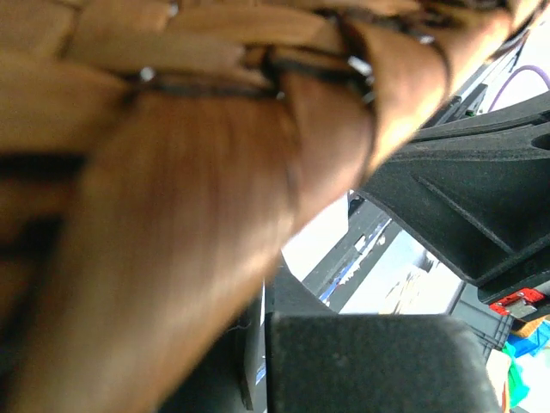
Query: distance from camera to the spot at [521, 182] (cm)?
Result: 12.1 cm
Query: how far away is the spot at [461, 144] from the camera in this shot
Measure in cm.
Result: 12.4 cm
Query: Distance of the spot at [477, 140] from the lens (cm)?
Result: 12.2 cm
Query: Estimate depth: the spot at [371, 219]. Measure in cm.
Result: 30.0 cm
Query: Distance of the spot at [381, 206] from the lens (cm)?
Result: 15.4 cm
